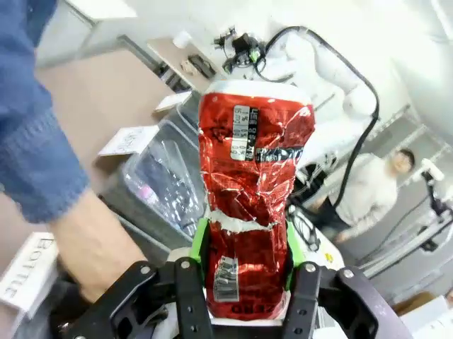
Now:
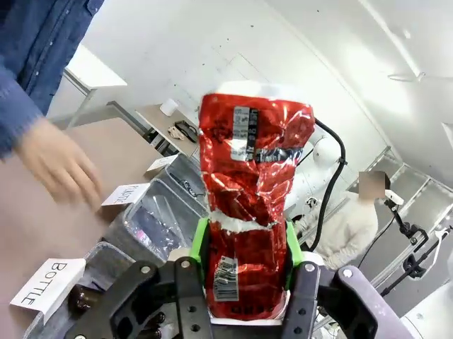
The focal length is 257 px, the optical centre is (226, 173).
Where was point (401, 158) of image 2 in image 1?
[420, 119]
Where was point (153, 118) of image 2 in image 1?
[165, 51]
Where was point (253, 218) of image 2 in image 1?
moved
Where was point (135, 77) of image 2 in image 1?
[147, 9]
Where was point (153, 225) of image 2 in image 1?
[162, 176]
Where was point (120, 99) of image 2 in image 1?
[130, 33]
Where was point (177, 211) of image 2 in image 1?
[188, 158]
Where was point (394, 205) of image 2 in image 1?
[431, 179]
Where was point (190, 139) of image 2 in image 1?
[204, 74]
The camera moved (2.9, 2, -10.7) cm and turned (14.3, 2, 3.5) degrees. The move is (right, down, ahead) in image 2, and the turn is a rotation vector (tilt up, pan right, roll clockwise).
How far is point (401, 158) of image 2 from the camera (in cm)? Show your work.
Same point in image 1: (420, 119)
Lens distortion: too large to triangulate
Depth ~ 339.4 cm
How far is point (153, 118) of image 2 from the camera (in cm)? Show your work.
Same point in image 1: (165, 51)
Lens distortion: too large to triangulate
Depth ~ 208.4 cm
